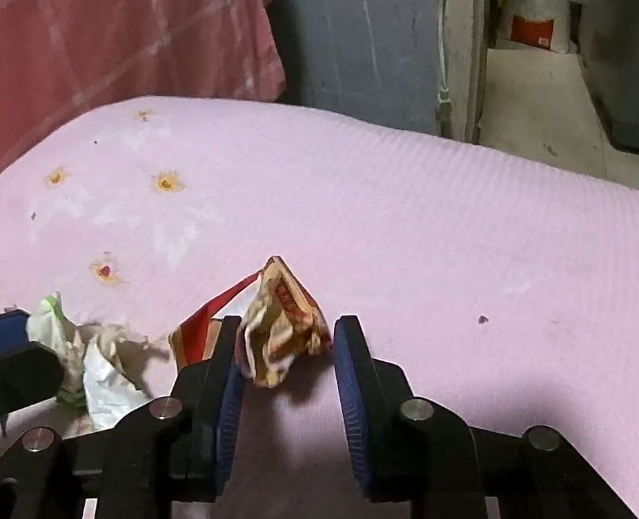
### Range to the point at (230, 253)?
roughly 15.6 cm

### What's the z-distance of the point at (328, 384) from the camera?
roughly 12.2 cm

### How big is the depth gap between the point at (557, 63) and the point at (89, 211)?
roughly 91.9 cm

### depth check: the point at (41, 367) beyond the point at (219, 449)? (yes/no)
yes

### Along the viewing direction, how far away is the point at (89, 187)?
roughly 17.9 cm

